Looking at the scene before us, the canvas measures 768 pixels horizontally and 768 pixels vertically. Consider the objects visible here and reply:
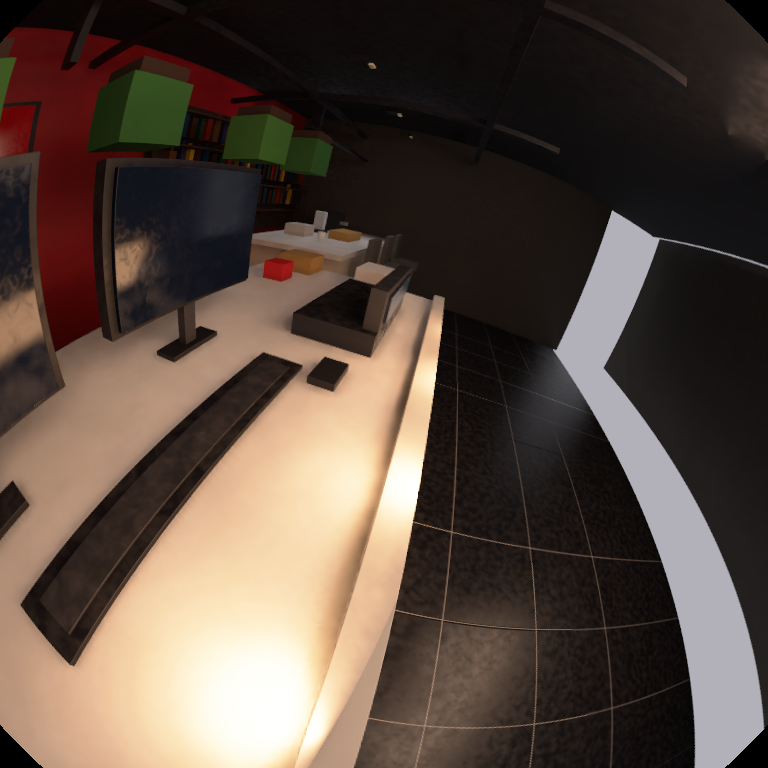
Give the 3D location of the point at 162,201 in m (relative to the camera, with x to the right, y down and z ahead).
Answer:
(-0.614, -0.506, 0.597)

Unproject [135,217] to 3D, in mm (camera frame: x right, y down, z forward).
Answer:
(-642, -430, 534)

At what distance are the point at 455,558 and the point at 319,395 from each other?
1340mm

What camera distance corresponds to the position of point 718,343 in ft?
8.565

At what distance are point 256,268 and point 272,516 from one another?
1.992 meters

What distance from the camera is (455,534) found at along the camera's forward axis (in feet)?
5.777

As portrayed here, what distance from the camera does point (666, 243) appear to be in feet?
12.984

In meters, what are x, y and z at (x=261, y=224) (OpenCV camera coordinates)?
(-2.080, -2.709, 4.497)

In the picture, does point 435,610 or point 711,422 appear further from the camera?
point 711,422

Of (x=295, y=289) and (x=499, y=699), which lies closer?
(x=499, y=699)

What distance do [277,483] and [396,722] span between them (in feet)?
4.205

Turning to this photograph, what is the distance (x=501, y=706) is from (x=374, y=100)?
4973 millimetres

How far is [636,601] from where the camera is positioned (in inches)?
52.86

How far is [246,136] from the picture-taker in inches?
69.02

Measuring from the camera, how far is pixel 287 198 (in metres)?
4.641

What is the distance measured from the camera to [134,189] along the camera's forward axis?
0.486 metres

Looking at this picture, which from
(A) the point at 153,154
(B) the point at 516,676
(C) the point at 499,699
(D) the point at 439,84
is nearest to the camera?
(C) the point at 499,699

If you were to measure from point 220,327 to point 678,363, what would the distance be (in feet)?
19.942

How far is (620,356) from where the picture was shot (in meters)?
5.309

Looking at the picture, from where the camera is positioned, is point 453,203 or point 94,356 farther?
point 453,203

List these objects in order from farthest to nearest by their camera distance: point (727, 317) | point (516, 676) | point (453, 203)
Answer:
point (453, 203) → point (727, 317) → point (516, 676)

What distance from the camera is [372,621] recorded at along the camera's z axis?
40.9cm

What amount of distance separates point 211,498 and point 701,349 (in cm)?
589.8
